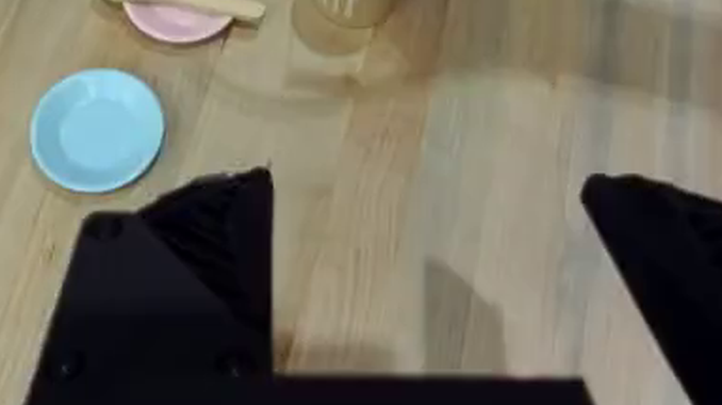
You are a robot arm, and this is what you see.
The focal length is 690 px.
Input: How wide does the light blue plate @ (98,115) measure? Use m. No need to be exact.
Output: 0.08 m or so.
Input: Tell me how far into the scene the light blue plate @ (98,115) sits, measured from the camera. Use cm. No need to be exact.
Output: Its depth is about 42 cm.
